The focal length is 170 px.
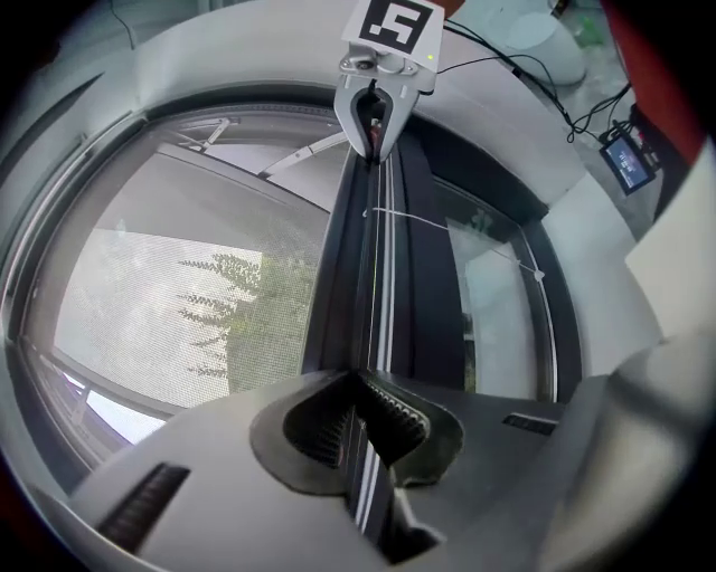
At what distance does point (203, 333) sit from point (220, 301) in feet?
0.292

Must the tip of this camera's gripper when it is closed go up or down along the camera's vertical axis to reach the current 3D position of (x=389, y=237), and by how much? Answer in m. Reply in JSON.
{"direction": "up", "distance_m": 0.098}

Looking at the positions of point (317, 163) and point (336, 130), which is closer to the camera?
point (336, 130)

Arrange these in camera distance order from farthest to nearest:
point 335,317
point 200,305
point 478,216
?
point 478,216 > point 200,305 > point 335,317

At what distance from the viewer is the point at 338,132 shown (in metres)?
0.334

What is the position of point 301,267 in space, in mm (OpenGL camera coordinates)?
(-166, 52, -497)

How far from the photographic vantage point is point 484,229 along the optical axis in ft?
1.859

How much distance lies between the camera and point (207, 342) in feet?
1.008

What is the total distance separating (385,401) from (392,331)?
60 mm

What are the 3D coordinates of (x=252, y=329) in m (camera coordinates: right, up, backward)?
(-0.261, -0.111, -0.380)

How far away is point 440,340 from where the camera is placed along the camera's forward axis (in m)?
0.146

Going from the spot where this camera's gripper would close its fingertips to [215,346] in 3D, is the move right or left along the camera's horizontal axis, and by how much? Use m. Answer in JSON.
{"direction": "left", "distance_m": 0.336}

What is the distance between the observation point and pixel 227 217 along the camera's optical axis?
0.403 meters

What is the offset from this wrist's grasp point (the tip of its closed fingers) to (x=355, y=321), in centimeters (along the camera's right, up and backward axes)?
(-0.9, 2.6, -1.4)

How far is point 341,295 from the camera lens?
127mm

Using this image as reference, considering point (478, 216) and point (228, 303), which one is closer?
point (228, 303)

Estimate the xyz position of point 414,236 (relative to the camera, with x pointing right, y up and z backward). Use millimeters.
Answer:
(61, 51, -168)

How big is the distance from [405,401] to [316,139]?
1.775 feet

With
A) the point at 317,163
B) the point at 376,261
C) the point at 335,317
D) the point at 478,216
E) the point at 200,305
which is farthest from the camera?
the point at 478,216

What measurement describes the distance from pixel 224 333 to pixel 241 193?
424 mm

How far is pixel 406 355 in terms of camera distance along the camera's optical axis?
12.9 centimetres

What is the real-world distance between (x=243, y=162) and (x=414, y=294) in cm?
61.5

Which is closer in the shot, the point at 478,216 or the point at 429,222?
the point at 429,222

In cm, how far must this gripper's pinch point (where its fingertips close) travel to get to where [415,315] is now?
6.0

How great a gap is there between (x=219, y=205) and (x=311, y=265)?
340mm

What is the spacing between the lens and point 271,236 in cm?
47.5

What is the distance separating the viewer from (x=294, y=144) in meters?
0.373
